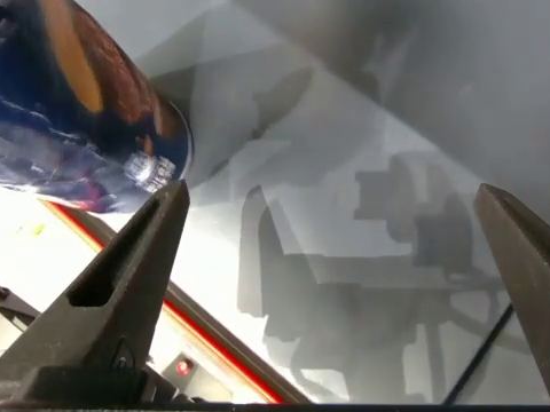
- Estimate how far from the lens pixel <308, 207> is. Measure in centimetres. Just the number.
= 19.6
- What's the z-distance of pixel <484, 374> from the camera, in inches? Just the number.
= 6.7
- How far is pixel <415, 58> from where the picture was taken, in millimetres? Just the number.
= 214
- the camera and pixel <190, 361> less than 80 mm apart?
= No.
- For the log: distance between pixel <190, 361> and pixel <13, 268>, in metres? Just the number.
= 0.106
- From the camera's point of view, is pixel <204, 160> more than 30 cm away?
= No.
